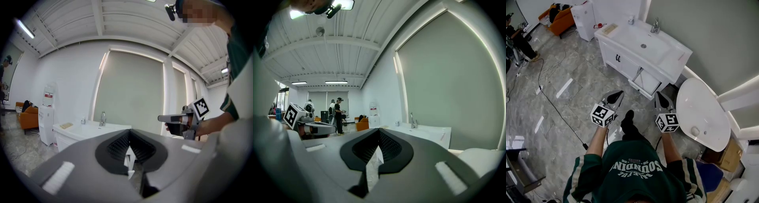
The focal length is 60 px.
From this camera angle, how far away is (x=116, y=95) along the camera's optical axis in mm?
1174

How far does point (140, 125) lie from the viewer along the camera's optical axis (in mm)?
1165

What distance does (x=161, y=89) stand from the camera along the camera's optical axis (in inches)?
52.45

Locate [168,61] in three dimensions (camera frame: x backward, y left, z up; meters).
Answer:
(-1.303, -1.138, 1.105)

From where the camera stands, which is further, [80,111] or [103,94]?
[103,94]

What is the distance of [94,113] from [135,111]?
834 millimetres

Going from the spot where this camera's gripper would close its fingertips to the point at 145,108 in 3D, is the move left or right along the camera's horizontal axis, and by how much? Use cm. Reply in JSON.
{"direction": "right", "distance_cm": 37.2}

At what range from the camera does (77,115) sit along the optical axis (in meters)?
0.880

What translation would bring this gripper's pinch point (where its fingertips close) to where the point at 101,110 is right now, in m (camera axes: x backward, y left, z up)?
(-0.997, 0.514, -0.123)

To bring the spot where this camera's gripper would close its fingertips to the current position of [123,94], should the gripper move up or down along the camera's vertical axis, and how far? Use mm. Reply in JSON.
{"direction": "up", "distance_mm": 192}

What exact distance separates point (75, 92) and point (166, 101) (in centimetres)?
194.0

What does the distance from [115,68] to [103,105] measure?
0.871 m

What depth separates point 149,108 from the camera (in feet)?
4.036

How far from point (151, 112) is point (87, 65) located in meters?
1.719

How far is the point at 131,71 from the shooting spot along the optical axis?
1.277 metres

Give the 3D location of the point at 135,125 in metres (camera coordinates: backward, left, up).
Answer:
(-1.150, -0.157, -0.503)

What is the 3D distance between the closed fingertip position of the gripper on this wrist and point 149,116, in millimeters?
1224

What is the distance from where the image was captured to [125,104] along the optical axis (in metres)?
1.176

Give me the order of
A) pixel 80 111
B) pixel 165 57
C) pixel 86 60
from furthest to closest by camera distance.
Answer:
1. pixel 165 57
2. pixel 86 60
3. pixel 80 111

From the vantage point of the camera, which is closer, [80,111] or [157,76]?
[80,111]

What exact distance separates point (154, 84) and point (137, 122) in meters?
0.969

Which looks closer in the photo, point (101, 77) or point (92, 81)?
point (92, 81)

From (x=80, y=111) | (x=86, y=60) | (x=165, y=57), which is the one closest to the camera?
(x=80, y=111)

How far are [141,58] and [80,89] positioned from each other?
1.566 m

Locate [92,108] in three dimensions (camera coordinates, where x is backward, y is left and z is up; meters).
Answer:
(-1.063, 0.681, -0.137)

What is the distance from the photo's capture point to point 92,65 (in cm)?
102.4

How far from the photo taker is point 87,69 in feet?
3.285
